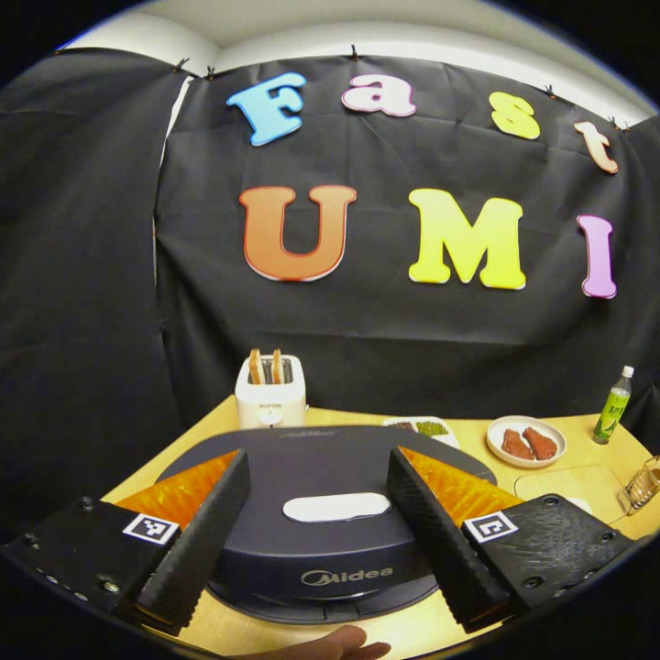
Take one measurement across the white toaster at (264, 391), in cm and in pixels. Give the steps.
Physical size ≈ 11.6 cm
Edge pixels: (235, 393), (304, 389)
Size in the image = √((304 − 235)² + (393 − 389)²) = 69 px
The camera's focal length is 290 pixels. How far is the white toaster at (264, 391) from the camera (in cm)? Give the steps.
Distance from the camera = focal length × physical size / size in the image = 290 × 11.6 / 69 = 48.8 cm
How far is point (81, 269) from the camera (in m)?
0.515
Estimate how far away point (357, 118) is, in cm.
58.7
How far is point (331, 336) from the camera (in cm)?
72.9
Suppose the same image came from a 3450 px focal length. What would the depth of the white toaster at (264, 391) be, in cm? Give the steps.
Distance from the camera = focal length × physical size / size in the image = 3450 × 11.6 / 69 = 580.0 cm
